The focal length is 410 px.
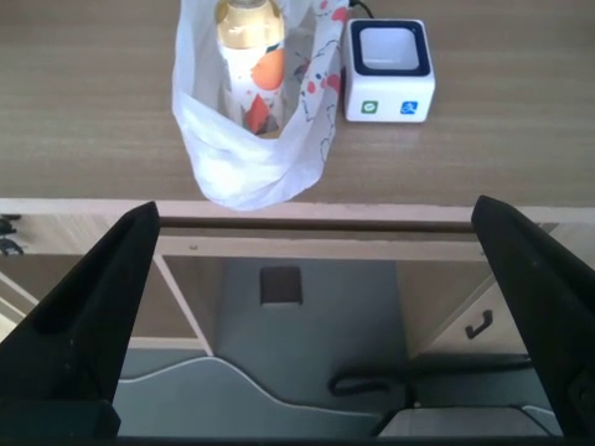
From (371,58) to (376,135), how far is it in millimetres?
84

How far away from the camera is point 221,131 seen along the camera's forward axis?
0.329 m

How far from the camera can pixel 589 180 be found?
466mm

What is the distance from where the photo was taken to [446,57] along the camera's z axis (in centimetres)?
57.8

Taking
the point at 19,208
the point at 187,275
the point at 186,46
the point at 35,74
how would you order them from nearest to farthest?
the point at 186,46
the point at 19,208
the point at 35,74
the point at 187,275

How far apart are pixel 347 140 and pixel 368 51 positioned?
102 millimetres

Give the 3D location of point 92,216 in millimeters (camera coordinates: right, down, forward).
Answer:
(-235, -7, 461)

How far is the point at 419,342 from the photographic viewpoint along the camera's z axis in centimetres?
96.0

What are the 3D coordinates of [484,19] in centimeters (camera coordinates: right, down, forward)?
(27.8, -30.5, 63.8)

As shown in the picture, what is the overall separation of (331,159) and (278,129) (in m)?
0.067

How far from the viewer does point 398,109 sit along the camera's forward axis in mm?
477

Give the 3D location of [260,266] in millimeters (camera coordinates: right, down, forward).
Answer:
(-106, 129, 1180)

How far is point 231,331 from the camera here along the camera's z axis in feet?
3.493

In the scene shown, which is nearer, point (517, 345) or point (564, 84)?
point (564, 84)

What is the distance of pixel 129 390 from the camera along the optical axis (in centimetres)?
97.1

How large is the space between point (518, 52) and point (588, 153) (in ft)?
0.622

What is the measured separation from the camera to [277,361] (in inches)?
40.39

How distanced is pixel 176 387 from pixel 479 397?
2.390 ft

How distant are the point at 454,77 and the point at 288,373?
75.9cm

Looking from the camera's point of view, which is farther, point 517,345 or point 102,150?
point 517,345

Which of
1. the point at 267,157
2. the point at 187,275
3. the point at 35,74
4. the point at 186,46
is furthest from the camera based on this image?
the point at 187,275

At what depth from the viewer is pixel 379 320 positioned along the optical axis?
1.101 metres

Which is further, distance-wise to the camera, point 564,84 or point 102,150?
point 564,84
